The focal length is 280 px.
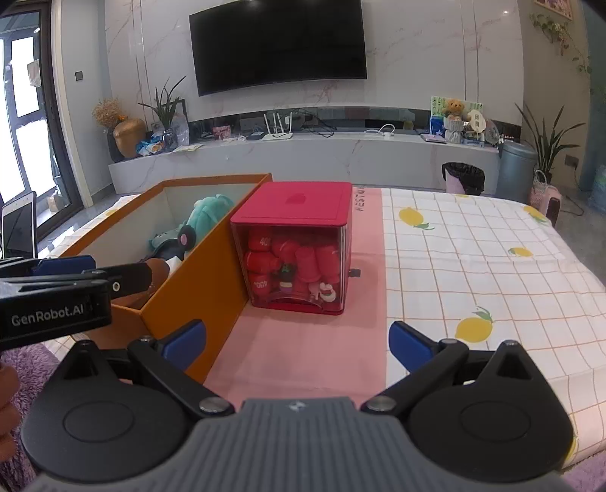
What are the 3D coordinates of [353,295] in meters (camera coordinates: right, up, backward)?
(0.064, -0.047, -0.326)

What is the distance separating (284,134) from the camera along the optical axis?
1.769 meters

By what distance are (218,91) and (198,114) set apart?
1.053 ft

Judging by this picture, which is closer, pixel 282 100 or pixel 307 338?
pixel 307 338

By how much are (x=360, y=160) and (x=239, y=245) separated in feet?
5.133

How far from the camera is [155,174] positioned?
2.054 meters

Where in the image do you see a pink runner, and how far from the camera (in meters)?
(303, 352), 0.266 meters

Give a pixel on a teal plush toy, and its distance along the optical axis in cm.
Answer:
[206, 214], 37.1 cm

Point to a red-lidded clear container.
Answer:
[299, 246]

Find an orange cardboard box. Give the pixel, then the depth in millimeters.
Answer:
[212, 273], 261 millimeters

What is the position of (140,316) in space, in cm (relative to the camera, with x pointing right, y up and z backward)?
(-10.8, -4.2, -17.0)

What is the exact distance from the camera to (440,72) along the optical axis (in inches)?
56.35

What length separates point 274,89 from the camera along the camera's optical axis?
1.760 m

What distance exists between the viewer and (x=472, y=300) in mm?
282

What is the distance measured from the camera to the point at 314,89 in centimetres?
171.1

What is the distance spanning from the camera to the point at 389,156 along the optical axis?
1.617m

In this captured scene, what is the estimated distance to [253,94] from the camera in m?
1.807

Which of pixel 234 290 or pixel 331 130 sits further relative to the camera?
pixel 331 130

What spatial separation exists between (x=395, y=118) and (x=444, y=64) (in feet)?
1.820

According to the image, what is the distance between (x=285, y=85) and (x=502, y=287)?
6.308 ft

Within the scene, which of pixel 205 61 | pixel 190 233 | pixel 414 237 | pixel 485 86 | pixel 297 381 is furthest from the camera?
pixel 205 61
